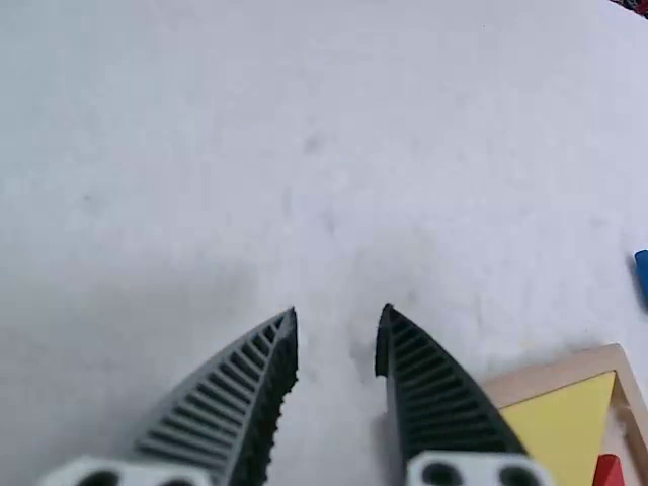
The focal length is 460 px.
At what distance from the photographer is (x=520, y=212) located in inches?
8.22

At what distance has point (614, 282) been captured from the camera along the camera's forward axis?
21.5cm

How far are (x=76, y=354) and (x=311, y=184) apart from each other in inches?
3.79

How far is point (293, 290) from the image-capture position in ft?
0.527

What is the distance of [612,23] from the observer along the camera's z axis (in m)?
0.283

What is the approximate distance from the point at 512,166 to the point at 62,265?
0.190 m

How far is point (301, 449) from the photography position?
0.481 ft

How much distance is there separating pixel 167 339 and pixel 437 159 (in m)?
0.132

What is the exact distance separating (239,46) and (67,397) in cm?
13.8

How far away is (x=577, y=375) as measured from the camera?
18.3cm

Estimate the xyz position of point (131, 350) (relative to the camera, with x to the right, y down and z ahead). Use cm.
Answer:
(-5.5, 3.4, 13.8)

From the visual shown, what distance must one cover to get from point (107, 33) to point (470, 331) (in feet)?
0.572

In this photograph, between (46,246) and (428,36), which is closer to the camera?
(46,246)

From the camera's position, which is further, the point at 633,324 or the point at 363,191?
the point at 633,324

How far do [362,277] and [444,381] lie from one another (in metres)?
0.073

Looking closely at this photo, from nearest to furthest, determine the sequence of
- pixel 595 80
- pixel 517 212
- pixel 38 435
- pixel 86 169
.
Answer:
pixel 38 435
pixel 86 169
pixel 517 212
pixel 595 80

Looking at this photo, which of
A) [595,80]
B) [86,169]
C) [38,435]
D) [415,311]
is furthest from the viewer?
[595,80]

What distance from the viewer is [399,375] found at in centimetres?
10.4

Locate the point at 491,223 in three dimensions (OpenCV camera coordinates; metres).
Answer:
(0.077, -0.006, 0.201)

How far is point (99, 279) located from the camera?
14.1cm

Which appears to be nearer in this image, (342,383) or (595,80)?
(342,383)

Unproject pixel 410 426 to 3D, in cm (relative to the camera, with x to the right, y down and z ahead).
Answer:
(1.9, 3.7, 9.0)

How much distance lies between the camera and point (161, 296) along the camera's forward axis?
0.146m
